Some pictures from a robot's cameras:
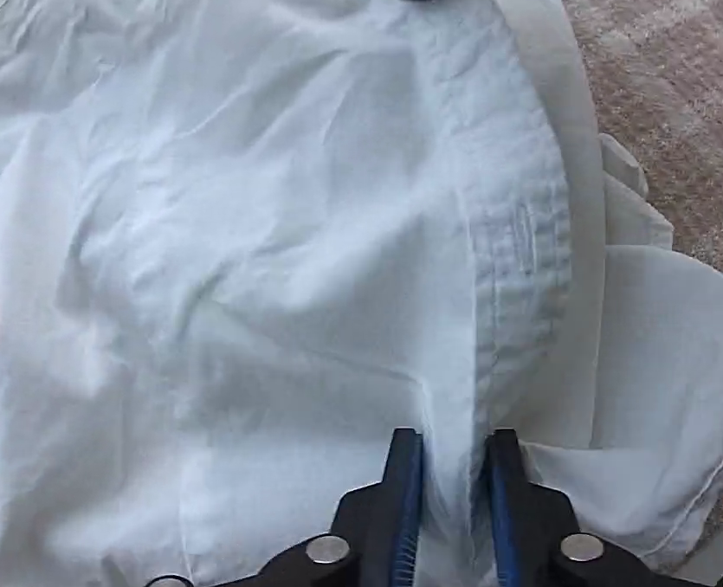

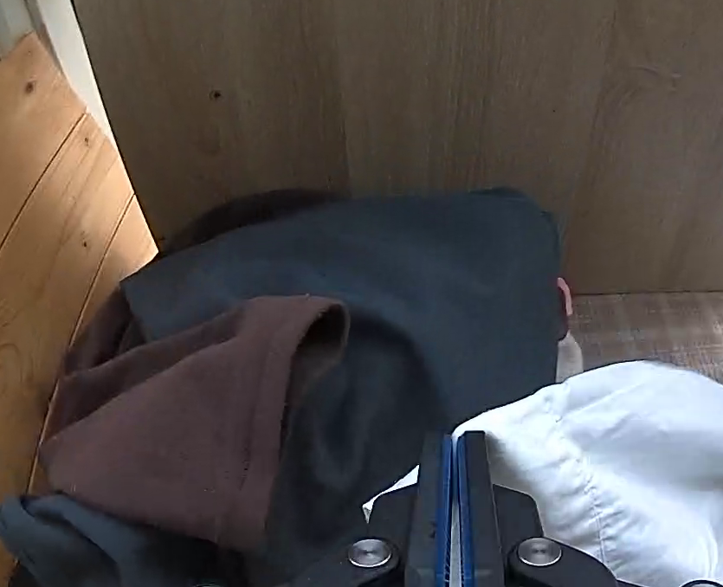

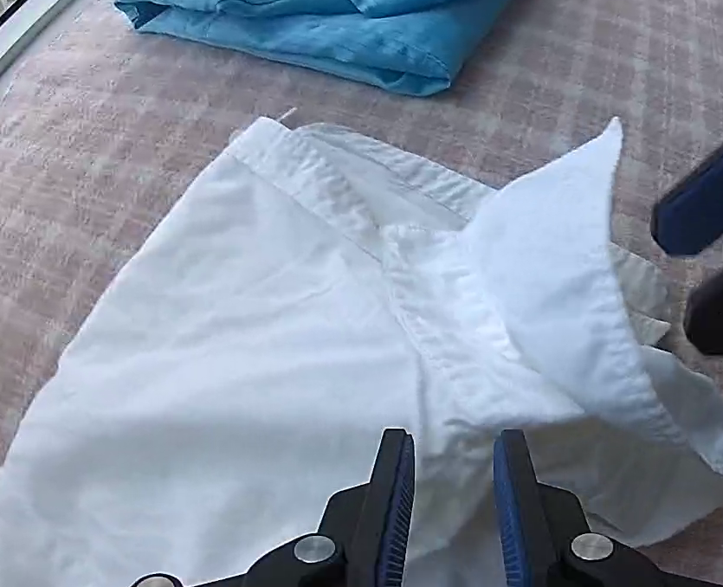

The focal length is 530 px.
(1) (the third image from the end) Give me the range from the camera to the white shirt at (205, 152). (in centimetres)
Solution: 13.7
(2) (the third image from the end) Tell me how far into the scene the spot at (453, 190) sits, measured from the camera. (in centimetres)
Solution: 11.3
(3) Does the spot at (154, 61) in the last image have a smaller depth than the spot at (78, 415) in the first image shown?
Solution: nope
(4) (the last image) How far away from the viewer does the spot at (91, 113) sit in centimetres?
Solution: 30.0
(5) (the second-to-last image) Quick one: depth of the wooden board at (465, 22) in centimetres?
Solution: 26.5
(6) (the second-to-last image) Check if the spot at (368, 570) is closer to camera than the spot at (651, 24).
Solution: yep
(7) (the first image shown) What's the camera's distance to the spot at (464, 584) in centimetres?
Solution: 10.8
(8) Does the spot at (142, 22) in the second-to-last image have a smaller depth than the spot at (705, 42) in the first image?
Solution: nope
